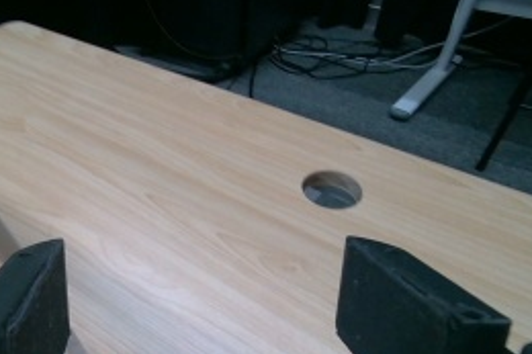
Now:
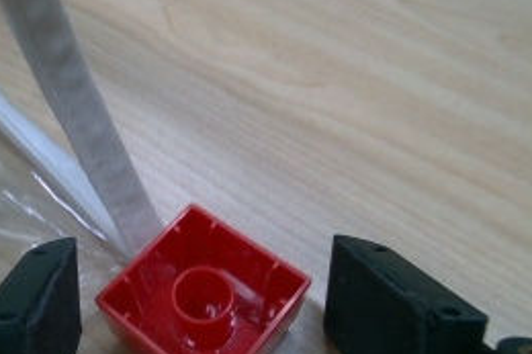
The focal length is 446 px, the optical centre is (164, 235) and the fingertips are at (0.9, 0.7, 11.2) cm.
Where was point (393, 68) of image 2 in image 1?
[210, 276]
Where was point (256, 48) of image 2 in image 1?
[148, 267]
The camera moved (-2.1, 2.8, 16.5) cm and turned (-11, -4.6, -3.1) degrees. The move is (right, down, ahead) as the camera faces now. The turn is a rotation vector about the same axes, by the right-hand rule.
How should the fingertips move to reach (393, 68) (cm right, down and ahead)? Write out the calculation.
Same point in image 1: (210, 276)
Lens distortion: small
Corrected for the turn = (210, 276) rotated by (11, 4.6, 3.1) degrees = (247, 194)
Disparity in x = 247 − 393 = -146 px
Pixels from centre = 247 − 164 = 83 px
Depth = (focal length × move right − pixels from centre × move ahead) / disparity = (446 × (-2.1) − 83 × 16.5) / (-146) = (-936.6 − 1369.5) / (-146) = -2306.1 / (-146) = 15.8 cm
Right of the camera = (x − centre x) × depth / focal length = (393 − 164) × 15.8 / 446 = 8.1 cm
Down from the camera = (y − centre y) × depth / focal length = (68 − 235) × 15.8 / 446 = -5.9 cm
From the fingertips = (right, down, depth) − fingertips = (8.1, -5.9, 15.8) − (0.9, 0.7, 11.2) = (7.2, -6.6, 4.6) cm
If I closed now, would that point be between the fingertips? no
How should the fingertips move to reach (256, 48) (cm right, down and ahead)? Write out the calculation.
Same point in image 1: (148, 267)
Lens distortion: small
Corrected for the turn = (148, 267) rotated by (11, 4.6, 3.1) degrees = (185, 181)
Disparity in y = 181 − 48 = 133 px
Pixels from centre = 181 − 235 = -54 px
Depth = (focal length × move down − pixels from centre × move ahead) / disparity = (446 × 2.8 − (-54) × 16.5) / 133 = (1248.8 − (-891)) / 133 = 2139.8 / 133 = 16.1 cm
Right of the camera = (x − centre x) × depth / focal length = (256 − 164) × 16.1 / 446 = 3.3 cm
Down from the camera = (y − centre y) × depth / focal length = (48 − 235) × 16.1 / 446 = -6.8 cm
From the fingertips = (right, down, depth) − fingertips = (3.3, -6.8, 16.1) − (0.9, 0.7, 11.2) = (2.4, -7.5, 4.9) cm
If I closed now, would that point be between the fingertips? no
